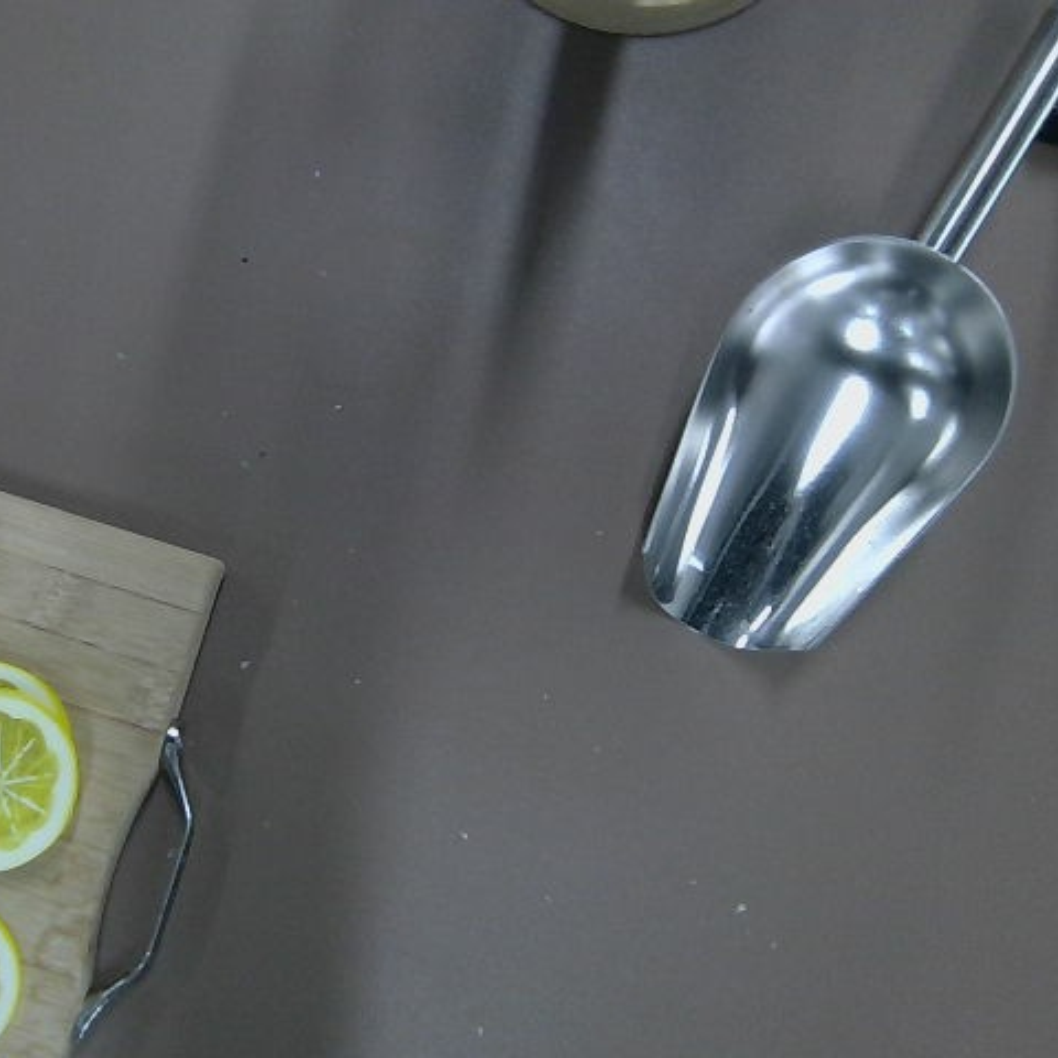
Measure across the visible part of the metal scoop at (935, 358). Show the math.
Real size ~ 8.5 cm
Edge pixels: (815, 249), (1004, 422)
Size in pixels = sqrt((1004 - 815)**2 + (422 - 249)**2) = 256 px
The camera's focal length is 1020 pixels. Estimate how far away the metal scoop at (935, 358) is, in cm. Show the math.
Depth = focal length * real size / size in pixels = 1020 * 8.5 / 256 = 33.9 cm
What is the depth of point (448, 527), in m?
0.38
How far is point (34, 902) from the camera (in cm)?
36.0
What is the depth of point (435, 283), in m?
0.39
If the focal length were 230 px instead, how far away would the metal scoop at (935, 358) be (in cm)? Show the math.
Depth = focal length * real size / size in pixels = 230 * 8.5 / 256 = 7.6 cm
